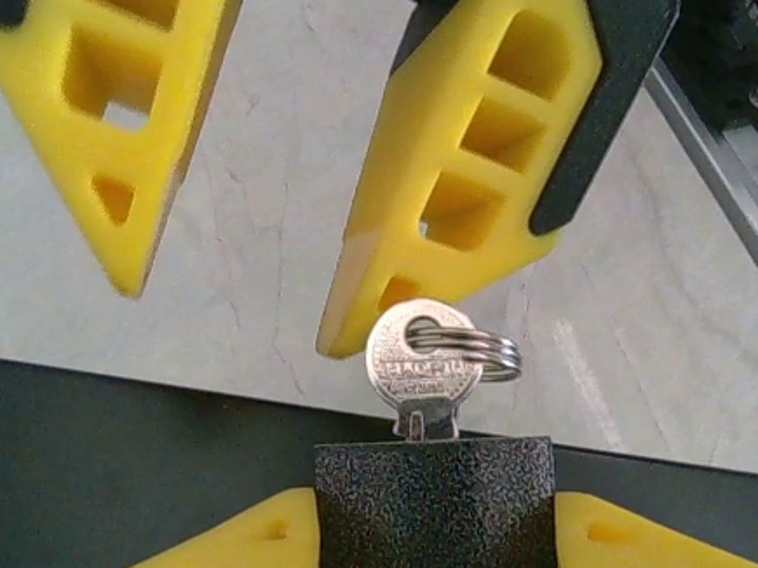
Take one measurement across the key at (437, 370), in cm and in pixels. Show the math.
True size ≈ 1.6 cm
Edge pixels: (366, 370), (481, 370)
Apparent size = 481 − 366 = 115 px
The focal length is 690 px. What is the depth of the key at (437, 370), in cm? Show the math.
Depth = focal length × true size / apparent size = 690 × 1.6 / 115 = 9.6 cm
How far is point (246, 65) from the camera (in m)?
0.381
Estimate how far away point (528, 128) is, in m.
0.097
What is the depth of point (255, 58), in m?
0.384
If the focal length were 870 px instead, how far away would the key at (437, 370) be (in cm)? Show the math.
Depth = focal length × true size / apparent size = 870 × 1.6 / 115 = 12.1 cm
